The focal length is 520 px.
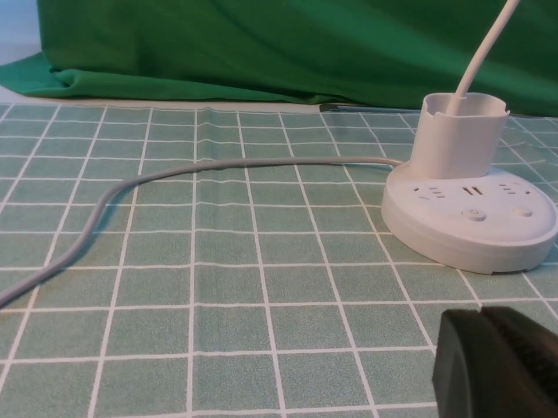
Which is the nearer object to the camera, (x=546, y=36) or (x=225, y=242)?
(x=225, y=242)

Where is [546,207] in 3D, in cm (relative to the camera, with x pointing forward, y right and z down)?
(41.8, 21.2, -0.1)

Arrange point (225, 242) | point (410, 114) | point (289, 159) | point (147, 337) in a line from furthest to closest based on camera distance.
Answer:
point (410, 114), point (289, 159), point (225, 242), point (147, 337)

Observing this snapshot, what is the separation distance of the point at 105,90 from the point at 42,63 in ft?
0.44

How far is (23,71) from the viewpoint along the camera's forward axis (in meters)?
0.68

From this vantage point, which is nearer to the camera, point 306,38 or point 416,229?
point 416,229

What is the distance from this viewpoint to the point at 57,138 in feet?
1.76

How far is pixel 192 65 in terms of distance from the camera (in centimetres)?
65.6

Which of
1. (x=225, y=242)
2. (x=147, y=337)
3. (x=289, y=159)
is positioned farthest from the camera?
(x=289, y=159)

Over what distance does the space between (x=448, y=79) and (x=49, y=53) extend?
19.65 inches

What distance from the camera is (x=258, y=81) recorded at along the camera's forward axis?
670mm

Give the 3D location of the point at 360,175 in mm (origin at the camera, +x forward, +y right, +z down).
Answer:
(523, 81, -33)

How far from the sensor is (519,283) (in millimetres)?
387

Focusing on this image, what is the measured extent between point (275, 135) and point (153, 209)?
19.8cm

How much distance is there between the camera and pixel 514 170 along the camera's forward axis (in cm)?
53.7

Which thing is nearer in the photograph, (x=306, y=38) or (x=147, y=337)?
(x=147, y=337)

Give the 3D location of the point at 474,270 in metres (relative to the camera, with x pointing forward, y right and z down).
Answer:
(0.393, 0.146, 0.046)

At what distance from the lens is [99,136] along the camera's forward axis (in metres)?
0.55

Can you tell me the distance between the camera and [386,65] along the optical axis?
2.156ft

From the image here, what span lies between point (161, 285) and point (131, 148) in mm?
218

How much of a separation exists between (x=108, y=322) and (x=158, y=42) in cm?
41.6

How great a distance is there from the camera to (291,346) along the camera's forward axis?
12.69 inches

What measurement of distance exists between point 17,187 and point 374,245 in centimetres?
30.7
